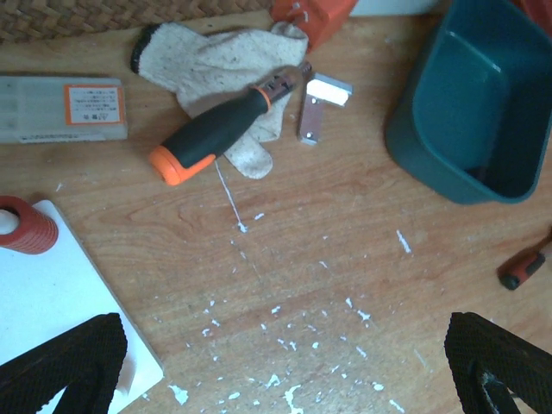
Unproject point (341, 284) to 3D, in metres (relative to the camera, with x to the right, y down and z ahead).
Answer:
(0.058, 0.070, 0.323)

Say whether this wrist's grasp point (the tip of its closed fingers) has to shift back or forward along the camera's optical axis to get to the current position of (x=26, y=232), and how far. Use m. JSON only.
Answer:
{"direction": "forward", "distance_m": 0.103}

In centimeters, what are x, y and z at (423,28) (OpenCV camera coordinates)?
(18.2, -23.6, 42.9)

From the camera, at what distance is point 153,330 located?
0.265m

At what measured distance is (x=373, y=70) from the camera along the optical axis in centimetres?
38.9

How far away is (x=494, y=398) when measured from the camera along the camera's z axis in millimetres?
79

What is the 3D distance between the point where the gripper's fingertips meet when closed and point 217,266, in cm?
20.4

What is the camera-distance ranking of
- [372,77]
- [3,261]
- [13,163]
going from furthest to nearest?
1. [372,77]
2. [13,163]
3. [3,261]

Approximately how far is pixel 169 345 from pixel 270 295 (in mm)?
92

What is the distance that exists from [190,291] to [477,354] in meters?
0.238

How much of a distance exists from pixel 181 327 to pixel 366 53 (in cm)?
35.2

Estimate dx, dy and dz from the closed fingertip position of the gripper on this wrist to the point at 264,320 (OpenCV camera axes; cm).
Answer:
(-1.6, 6.2, 19.8)

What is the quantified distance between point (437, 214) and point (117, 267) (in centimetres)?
32.8

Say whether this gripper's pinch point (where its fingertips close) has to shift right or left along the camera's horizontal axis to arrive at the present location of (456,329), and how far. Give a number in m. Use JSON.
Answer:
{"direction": "right", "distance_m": 0.046}

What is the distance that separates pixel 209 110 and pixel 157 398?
232 millimetres

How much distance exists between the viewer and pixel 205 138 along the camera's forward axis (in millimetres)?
269

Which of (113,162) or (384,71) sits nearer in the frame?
(113,162)

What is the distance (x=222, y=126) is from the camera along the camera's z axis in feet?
0.911

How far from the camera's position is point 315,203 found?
1.089ft

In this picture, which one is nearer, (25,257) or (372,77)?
(25,257)

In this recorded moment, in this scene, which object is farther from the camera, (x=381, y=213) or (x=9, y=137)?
(x=381, y=213)

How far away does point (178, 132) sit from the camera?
0.874 ft

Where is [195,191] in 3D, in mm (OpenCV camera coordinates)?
(-77, -18, 298)

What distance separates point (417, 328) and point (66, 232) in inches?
12.92

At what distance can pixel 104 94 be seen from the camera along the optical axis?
10.71 inches

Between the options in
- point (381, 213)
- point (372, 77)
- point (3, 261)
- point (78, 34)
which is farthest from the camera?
point (372, 77)

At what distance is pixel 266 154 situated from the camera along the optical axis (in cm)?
31.6
